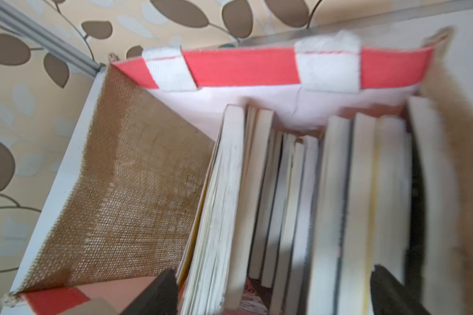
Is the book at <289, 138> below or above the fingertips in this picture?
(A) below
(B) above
B
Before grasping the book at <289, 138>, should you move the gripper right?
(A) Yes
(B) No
A
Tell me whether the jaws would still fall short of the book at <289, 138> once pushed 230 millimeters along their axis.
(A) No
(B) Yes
A
